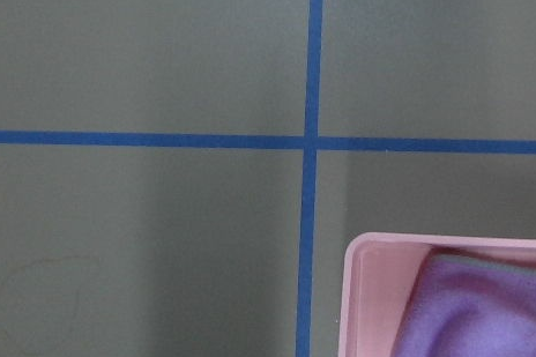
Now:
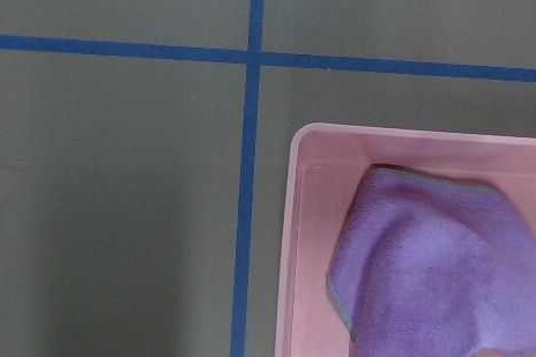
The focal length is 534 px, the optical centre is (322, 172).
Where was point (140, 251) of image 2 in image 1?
[203, 338]
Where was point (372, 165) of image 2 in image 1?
[433, 250]
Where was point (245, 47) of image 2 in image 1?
[302, 133]
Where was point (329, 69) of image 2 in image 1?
[386, 151]
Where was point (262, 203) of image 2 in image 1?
[321, 290]
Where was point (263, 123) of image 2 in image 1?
[321, 208]
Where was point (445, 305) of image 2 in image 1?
out of view
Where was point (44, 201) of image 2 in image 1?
[115, 289]
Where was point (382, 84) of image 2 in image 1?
[442, 165]
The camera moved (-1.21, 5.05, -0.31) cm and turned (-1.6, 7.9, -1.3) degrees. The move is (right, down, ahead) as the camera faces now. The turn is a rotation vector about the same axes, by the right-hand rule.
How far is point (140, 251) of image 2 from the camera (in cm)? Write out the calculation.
Match in image 1: (203, 338)
Lens distortion: small
Corrected for the turn = (203, 338) rotated by (1.6, -7.9, 1.3) degrees = (120, 325)
Shift in y = 325 − 251 = 74 px
Pixels from centre = 325 − 172 = 153 px
Depth = (focal length × move down − pixels from centre × move ahead) ÷ shift = (534 × 5.05 − 153 × (-0.31)) ÷ 74 = (2696.7 − (-47.43)) ÷ 74 = 2744.13 ÷ 74 = 37.1 cm
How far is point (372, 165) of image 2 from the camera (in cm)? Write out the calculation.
Match in image 1: (433, 250)
Lens distortion: small
Corrected for the turn = (433, 250) rotated by (1.6, -7.9, 1.3) degrees = (356, 235)
Shift in y = 235 − 165 = 70 px
Pixels from centre = 235 − 172 = 63 px
Depth = (focal length × move down − pixels from centre × move ahead) ÷ shift = (534 × 5.05 − 63 × (-0.31)) ÷ 70 = (2696.7 − (-19.53)) ÷ 70 = 2716.23 ÷ 70 = 38.8 cm
